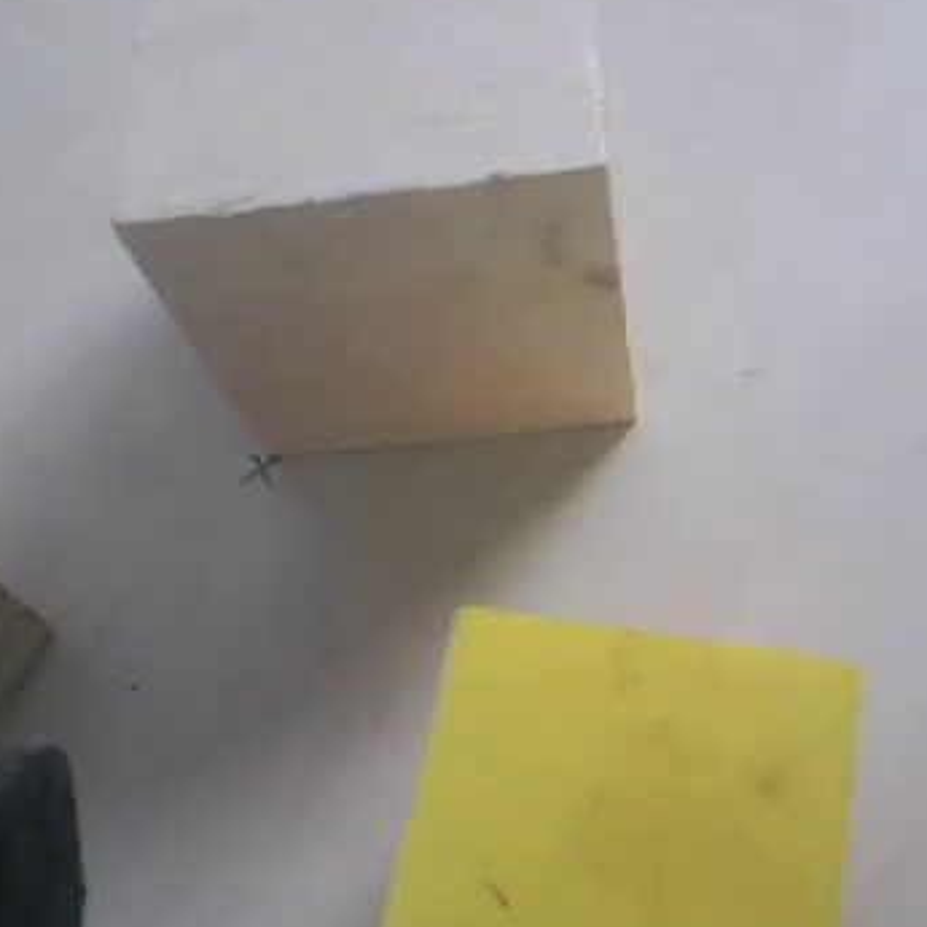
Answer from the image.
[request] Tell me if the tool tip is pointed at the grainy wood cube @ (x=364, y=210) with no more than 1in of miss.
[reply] no
